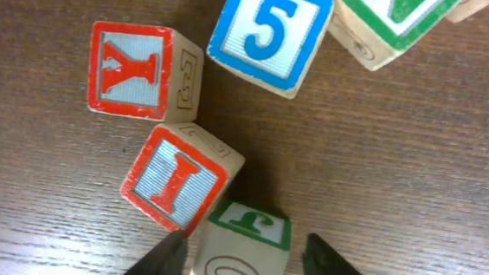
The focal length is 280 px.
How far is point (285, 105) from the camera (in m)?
0.12
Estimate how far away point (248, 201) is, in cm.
12.2
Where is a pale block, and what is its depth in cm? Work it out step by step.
Position in the image: (242, 252)
Edges: (198, 247), (283, 271)
Span in the image = √((283 − 198)² + (271 − 247)²) = 88 px
True span ≈ 2.9 cm
Depth = focal length × true span ÷ span in the image = 280 × 2.9 ÷ 88 = 9.2 cm
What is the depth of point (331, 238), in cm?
11.8
